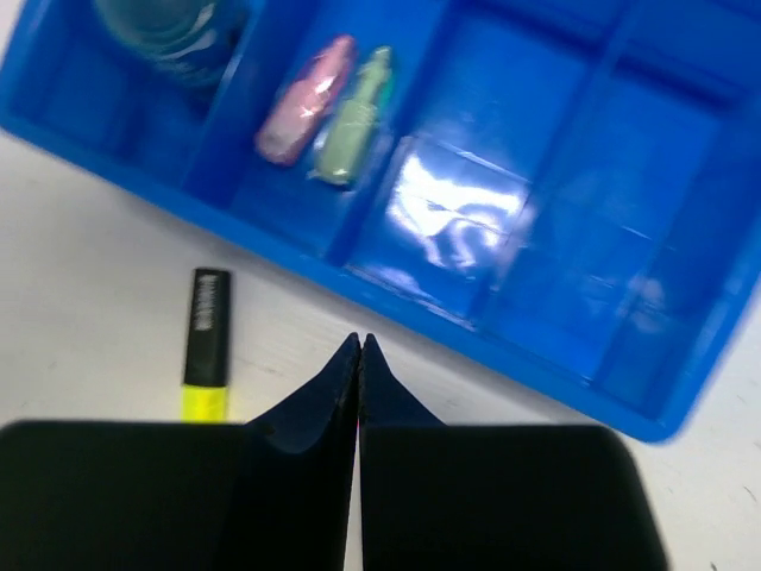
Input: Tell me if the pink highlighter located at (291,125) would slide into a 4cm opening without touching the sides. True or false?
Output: true
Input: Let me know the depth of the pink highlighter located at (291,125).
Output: 26.8cm
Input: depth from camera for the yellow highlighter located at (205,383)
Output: 28.1cm
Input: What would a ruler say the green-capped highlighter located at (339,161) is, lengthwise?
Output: 8.7cm
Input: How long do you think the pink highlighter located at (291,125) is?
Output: 8.6cm
